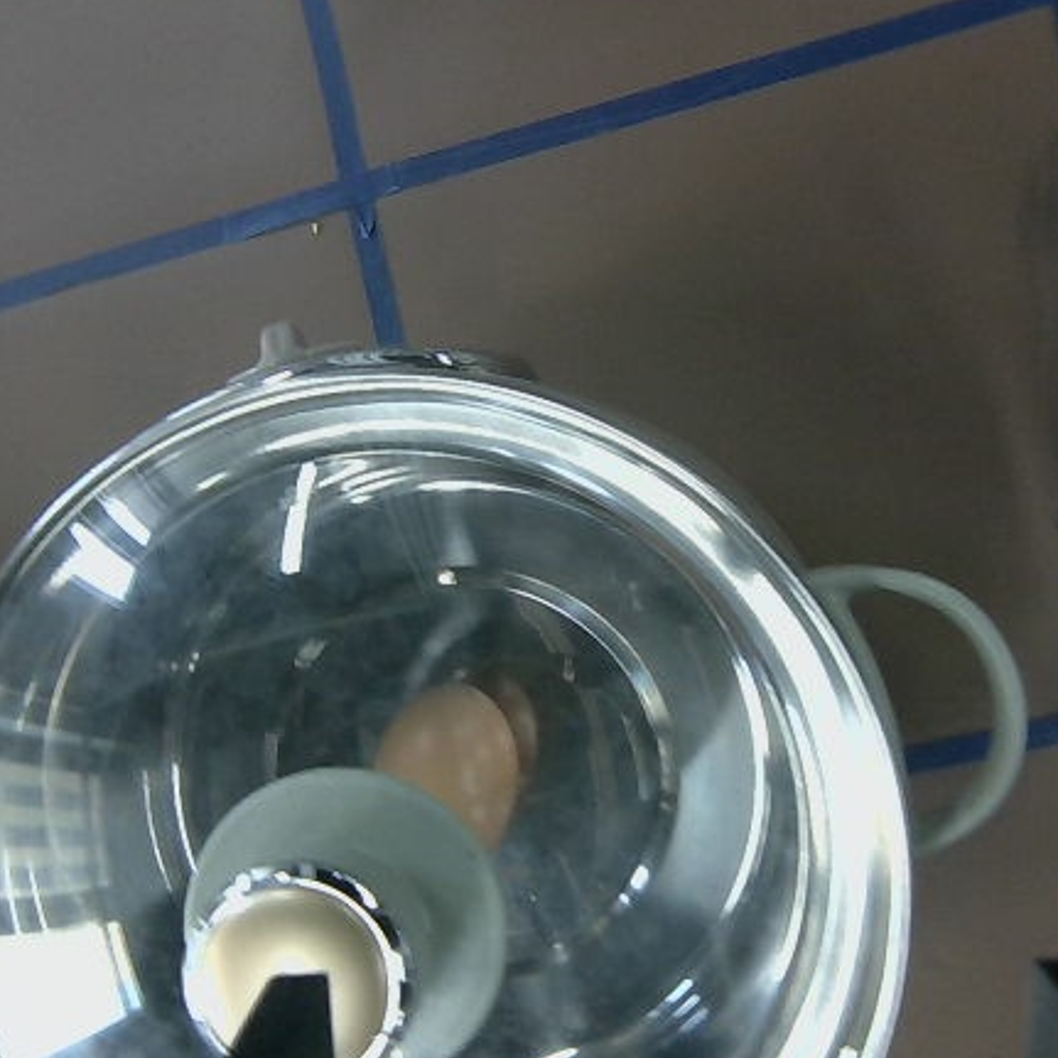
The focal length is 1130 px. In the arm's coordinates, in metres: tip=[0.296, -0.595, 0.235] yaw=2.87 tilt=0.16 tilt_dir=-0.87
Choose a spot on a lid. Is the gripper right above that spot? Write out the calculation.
Lid: pixel (401, 573)
Where the gripper would land: (708, 764)
Offset right in the picture ≈ -0.091 m
Offset up in the picture ≈ 0.059 m
Picture right, in the arm's axes = (cos(yaw), sin(yaw)) = (cos(2.87), sin(2.87)) = (-0.963, 0.268)
Picture up, in the arm's axes = (-sin(yaw), cos(yaw)) = (-0.268, -0.963)
Move = offset right × picture right + offset up × picture up = -0.091 × (-0.963, 0.268) + 0.059 × (-0.268, -0.963) = (0.072, -0.081) m
New position = tip + move = (0.296, -0.595) + (0.072, -0.081) = (0.368, -0.676) m
Length of the move = √(0.072² + (-0.081)²) = 0.108 m
Lined up (within 0.02 m)? 0.108 ≥ 0.02, so no
